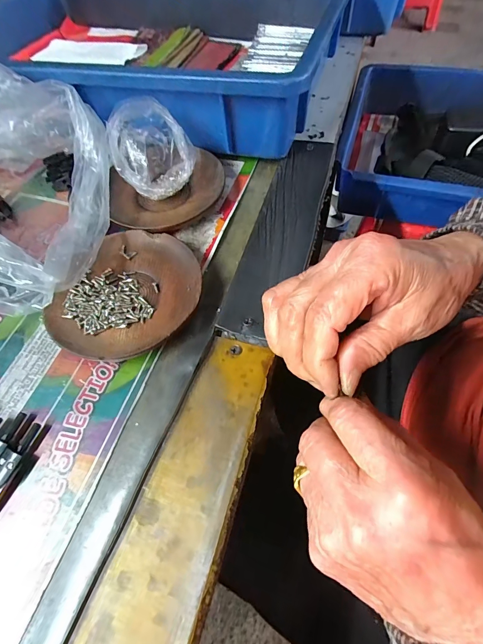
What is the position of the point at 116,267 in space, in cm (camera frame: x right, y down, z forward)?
(-10.2, -4.4, 27.1)

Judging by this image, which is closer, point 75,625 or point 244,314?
point 75,625

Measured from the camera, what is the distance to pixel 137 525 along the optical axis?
18.4cm

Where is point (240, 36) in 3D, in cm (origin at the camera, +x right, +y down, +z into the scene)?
(-0.1, -41.9, 48.7)

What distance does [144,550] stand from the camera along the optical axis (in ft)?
0.585

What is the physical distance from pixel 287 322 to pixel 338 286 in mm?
33

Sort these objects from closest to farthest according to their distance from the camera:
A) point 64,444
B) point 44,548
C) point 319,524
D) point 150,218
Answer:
point 319,524, point 44,548, point 64,444, point 150,218

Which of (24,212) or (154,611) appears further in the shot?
(24,212)

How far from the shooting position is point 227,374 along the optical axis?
0.227m

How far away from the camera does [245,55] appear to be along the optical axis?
1.432ft

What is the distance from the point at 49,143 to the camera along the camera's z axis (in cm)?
31.7

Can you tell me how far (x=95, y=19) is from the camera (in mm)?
501

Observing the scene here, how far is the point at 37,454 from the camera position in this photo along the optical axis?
210 millimetres

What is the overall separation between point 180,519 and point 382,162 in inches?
19.24

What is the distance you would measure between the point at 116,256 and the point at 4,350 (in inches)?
4.28

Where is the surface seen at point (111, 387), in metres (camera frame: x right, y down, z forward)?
(-0.089, 0.045, 0.226)

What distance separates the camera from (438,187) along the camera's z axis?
0.391 m

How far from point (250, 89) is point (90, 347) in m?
0.231

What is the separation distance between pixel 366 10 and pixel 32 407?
59.5cm

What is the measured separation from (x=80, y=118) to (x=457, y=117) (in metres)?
0.575

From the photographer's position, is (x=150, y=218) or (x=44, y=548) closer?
(x=44, y=548)

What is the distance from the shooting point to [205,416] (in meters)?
0.212

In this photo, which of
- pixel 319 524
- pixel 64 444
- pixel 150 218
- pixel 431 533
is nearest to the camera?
pixel 431 533
